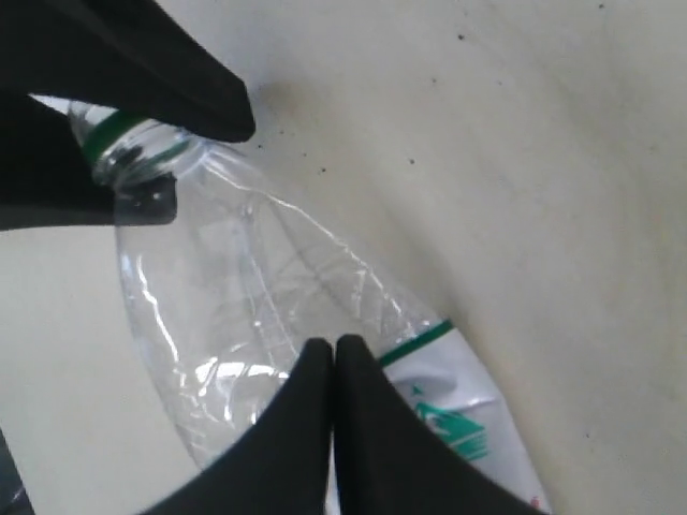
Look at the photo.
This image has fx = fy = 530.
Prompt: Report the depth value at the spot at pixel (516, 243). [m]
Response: ~0.105 m

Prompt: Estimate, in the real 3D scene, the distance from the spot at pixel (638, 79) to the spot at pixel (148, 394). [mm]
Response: ~171 mm

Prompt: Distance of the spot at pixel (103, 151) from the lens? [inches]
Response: ~4.5 in

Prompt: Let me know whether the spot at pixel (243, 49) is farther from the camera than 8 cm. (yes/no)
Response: yes

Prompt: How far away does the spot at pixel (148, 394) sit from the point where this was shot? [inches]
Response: ~7.3 in

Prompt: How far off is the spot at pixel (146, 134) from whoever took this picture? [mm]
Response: ~115 mm

